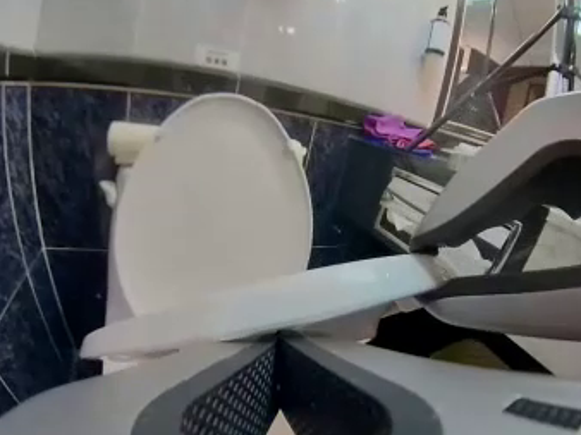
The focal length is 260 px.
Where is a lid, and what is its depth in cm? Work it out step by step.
Pixel: (215, 208)
Opposite edges: (113, 223), (301, 169)
Size in the image = sqrt((301 - 113)^2 + (223 - 169)^2) = 196 px
Physical size: about 33.1 cm
Depth = focal length * physical size / size in the image = 260 * 33.1 / 196 = 43.9 cm
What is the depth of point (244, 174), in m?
0.447
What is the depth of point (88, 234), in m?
0.573
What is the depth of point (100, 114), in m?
0.486
